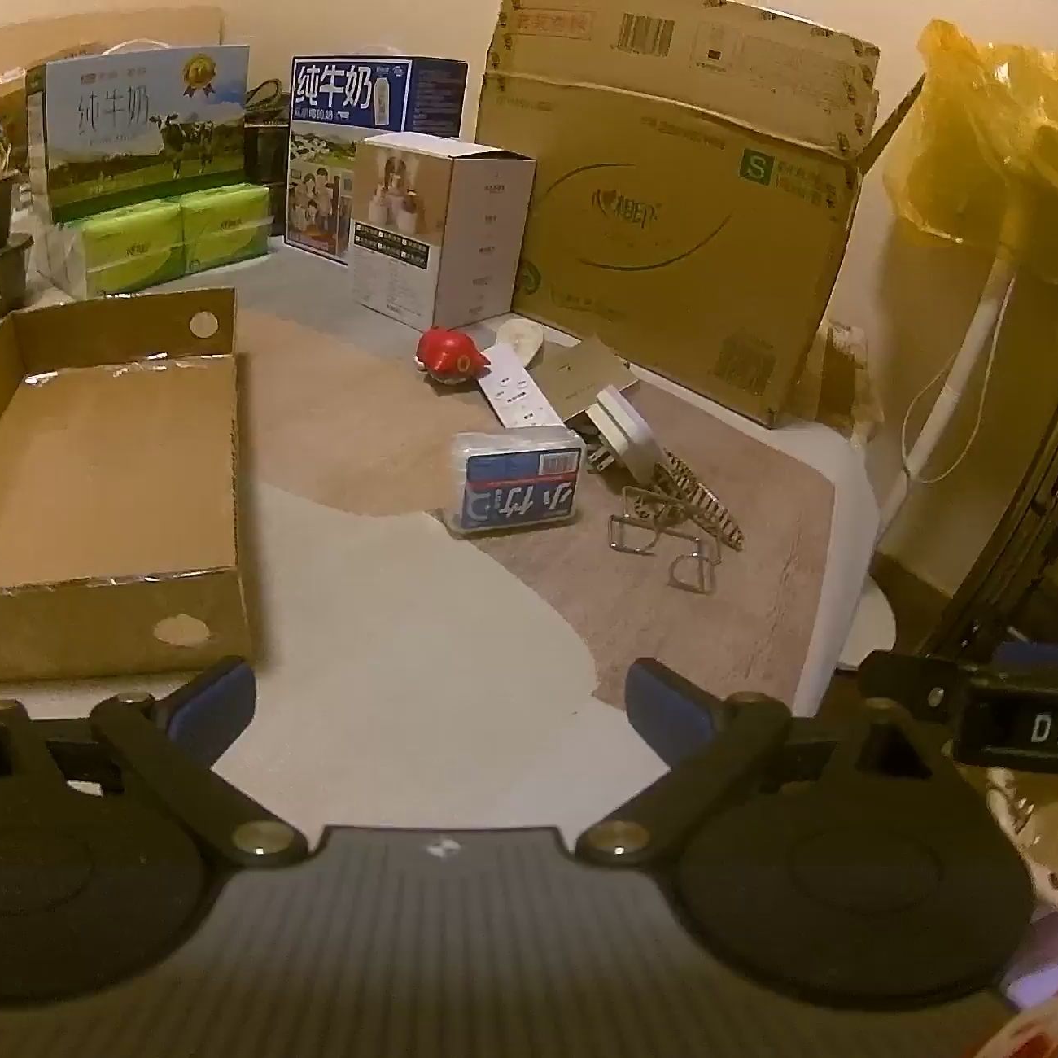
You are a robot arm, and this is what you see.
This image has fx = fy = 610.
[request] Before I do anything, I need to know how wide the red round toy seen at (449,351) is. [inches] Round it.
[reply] About 2 inches
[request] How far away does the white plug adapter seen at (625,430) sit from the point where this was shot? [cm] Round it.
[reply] About 39 centimetres
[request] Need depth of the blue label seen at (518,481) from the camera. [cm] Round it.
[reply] About 35 centimetres
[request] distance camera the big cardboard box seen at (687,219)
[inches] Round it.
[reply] About 19 inches
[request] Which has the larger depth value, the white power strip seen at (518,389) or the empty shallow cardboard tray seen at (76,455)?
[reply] The white power strip
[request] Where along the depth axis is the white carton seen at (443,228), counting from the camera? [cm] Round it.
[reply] About 51 centimetres
